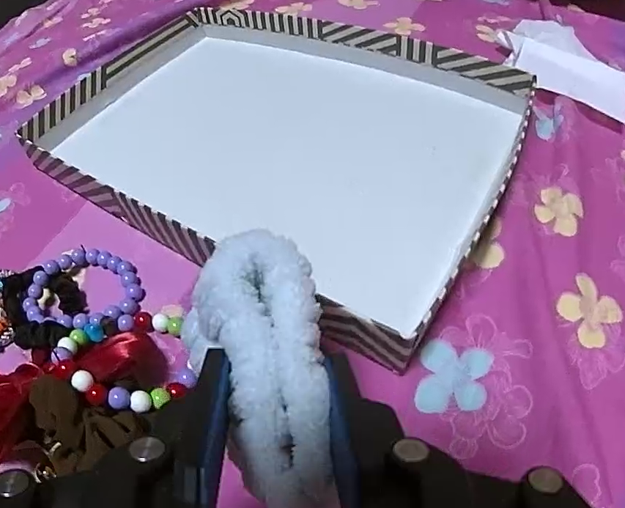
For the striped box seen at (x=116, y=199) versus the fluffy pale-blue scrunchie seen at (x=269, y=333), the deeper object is the striped box.
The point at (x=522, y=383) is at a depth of 18 cm.
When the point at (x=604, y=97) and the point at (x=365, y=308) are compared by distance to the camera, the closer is the point at (x=365, y=308).
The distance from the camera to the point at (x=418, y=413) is 18 cm.
